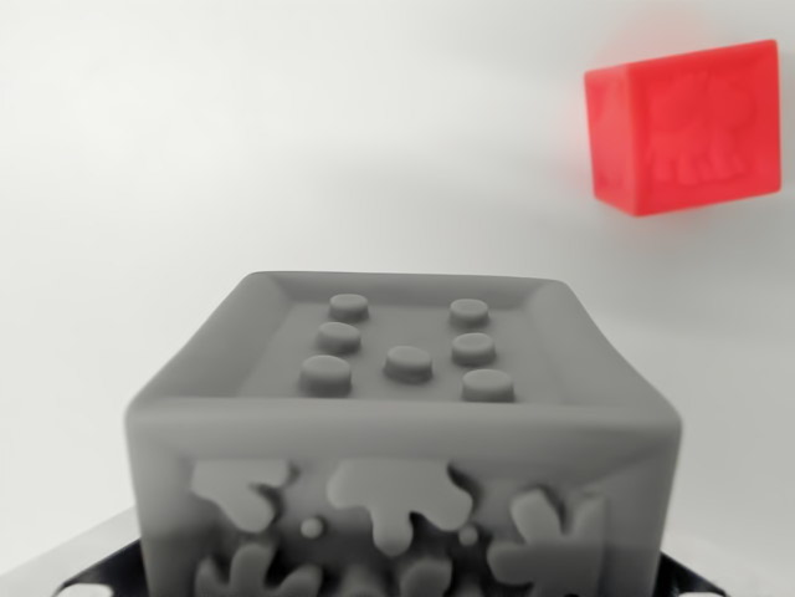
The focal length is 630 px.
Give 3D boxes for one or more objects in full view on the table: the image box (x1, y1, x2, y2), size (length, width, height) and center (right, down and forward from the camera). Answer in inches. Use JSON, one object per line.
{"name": "red rubber block", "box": [585, 40, 781, 215], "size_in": [2.2, 2.1, 2.1], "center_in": [4.3, -2.7, 9.9]}

